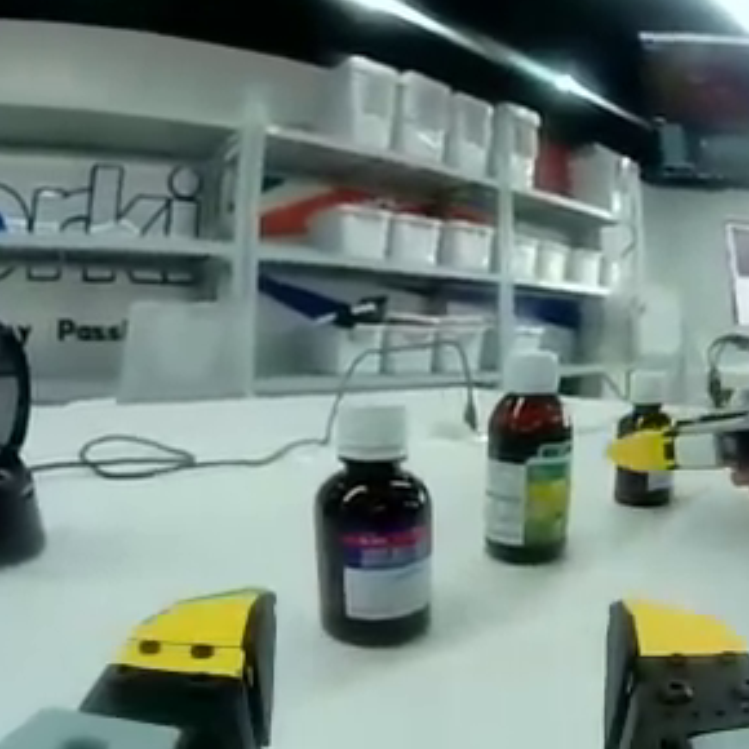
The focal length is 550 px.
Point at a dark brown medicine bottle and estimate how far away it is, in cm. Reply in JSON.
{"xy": [373, 515], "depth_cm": 20.1}
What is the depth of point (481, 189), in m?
2.785
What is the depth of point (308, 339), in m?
2.726
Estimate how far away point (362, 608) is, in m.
0.201
